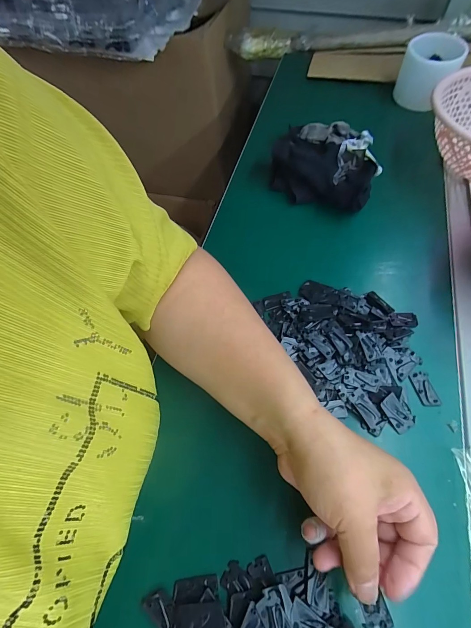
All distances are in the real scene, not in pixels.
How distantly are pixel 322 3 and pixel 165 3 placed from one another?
40.0 centimetres

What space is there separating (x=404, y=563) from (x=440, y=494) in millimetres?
81

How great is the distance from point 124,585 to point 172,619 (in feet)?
0.143

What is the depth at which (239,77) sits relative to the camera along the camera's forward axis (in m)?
0.889

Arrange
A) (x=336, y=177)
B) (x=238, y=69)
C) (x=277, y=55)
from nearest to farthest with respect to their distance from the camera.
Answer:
(x=336, y=177) → (x=277, y=55) → (x=238, y=69)

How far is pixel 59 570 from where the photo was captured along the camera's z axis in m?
0.163

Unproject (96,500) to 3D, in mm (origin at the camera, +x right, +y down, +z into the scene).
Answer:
(-80, 108, 182)

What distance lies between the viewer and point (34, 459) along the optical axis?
0.157 m

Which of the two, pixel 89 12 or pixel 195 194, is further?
pixel 195 194

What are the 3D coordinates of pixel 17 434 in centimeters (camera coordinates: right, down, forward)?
(-10.1, 5.7, 14.9)

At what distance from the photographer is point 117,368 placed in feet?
0.661

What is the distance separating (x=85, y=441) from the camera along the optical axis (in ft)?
0.561

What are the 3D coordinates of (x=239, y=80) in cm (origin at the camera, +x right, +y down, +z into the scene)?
(1.5, -66.2, 89.8)

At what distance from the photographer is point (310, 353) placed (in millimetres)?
299

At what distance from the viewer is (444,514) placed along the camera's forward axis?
0.241 metres

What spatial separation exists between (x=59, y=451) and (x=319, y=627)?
0.702 feet

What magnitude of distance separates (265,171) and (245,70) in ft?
2.044

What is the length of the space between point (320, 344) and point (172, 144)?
736mm

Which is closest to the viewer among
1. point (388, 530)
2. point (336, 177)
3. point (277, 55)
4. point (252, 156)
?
point (388, 530)

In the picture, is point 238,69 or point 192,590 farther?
point 238,69

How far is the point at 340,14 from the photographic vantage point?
75.8cm

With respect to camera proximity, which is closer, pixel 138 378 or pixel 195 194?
pixel 138 378

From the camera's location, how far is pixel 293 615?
0.213 m
